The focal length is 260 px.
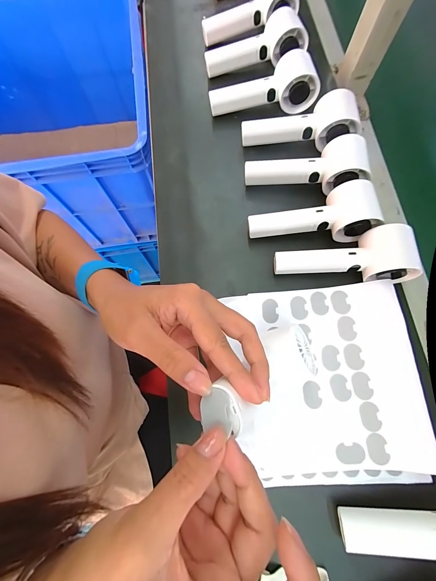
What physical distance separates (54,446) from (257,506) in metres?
0.150

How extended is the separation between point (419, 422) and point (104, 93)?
1105 mm

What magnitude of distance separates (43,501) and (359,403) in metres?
0.294

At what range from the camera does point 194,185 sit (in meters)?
0.378

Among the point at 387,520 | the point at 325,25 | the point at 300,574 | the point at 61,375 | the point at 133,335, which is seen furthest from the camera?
the point at 325,25

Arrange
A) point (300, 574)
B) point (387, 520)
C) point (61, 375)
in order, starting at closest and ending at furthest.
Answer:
point (300, 574), point (61, 375), point (387, 520)

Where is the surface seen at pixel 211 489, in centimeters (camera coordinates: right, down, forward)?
(-0.4, 12.0, 15.5)

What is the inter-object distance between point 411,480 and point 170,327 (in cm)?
30.3

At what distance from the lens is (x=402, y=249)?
277 mm

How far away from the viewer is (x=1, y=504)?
6.03 inches

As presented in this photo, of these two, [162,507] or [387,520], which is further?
[387,520]

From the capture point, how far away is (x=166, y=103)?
43.9 centimetres

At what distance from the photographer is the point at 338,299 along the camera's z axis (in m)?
0.315

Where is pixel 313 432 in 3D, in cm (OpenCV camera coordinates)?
(10.5, 15.5, 28.0)

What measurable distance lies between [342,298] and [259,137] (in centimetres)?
25.3

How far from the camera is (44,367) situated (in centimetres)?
17.6

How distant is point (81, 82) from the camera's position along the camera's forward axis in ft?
2.585

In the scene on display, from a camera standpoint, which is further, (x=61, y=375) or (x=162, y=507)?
(x=61, y=375)

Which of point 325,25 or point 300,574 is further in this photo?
point 325,25

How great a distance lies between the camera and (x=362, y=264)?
295 mm

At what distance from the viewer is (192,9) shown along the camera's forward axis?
488 millimetres

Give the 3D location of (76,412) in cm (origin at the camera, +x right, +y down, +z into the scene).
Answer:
(-11.1, 9.6, 20.1)

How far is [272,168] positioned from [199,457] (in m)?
0.334
